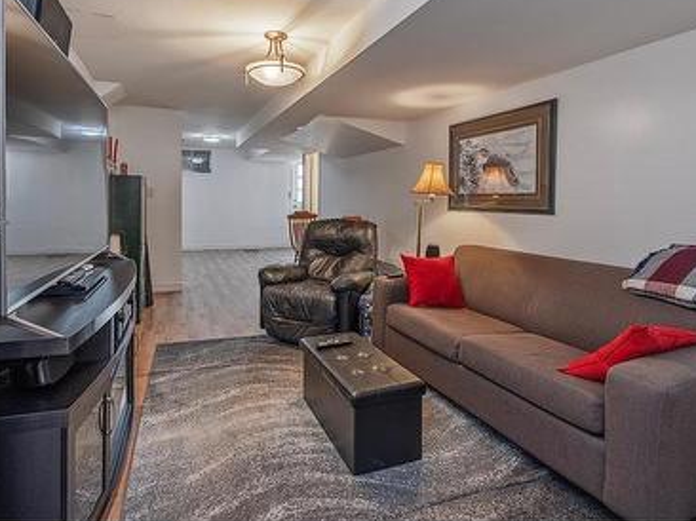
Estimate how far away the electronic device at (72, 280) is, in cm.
182.1
